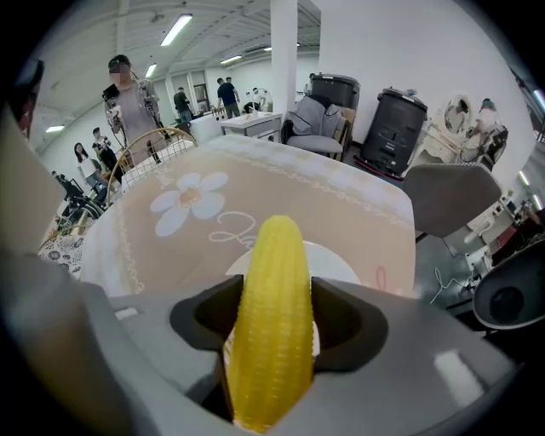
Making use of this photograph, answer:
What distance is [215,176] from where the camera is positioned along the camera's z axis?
264 mm

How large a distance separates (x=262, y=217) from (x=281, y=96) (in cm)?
194.0

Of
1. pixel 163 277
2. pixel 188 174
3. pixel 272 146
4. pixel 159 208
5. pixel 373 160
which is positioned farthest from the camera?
pixel 373 160

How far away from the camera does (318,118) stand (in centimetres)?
99.3

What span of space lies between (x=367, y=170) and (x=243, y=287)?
1980mm

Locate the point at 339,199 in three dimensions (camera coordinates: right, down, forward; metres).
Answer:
(0.111, -0.026, 0.208)

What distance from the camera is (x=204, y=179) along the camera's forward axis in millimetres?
262

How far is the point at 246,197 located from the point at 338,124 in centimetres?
117.3

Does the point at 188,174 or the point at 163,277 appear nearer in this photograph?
the point at 163,277

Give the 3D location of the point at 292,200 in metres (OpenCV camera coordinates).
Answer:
(0.029, -0.024, 0.209)

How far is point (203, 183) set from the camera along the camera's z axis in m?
0.251

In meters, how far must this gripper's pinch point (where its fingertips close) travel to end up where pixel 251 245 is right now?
0.060

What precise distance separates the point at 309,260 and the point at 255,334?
9.2cm

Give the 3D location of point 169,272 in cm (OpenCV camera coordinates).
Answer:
(-14.1, 7.6, 13.4)

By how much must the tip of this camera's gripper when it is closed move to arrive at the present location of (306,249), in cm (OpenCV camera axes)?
(4.4, -1.4, 3.7)

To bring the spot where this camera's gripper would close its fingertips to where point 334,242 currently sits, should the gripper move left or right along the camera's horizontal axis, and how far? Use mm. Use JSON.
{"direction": "right", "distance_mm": 85}

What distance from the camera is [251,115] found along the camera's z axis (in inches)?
48.48

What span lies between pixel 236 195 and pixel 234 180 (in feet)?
0.162

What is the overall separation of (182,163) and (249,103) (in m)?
6.044

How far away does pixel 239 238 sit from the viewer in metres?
0.167

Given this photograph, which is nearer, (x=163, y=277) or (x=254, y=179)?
(x=163, y=277)

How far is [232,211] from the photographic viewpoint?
198 millimetres

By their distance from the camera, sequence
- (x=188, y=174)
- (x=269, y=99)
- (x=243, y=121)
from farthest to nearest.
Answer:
(x=269, y=99)
(x=243, y=121)
(x=188, y=174)

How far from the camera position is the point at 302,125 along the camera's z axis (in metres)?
1.022

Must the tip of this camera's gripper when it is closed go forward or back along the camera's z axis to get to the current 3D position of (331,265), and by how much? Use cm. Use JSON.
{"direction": "forward", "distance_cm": 2.3}

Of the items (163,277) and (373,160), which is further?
(373,160)

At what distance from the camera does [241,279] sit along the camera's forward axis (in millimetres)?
92
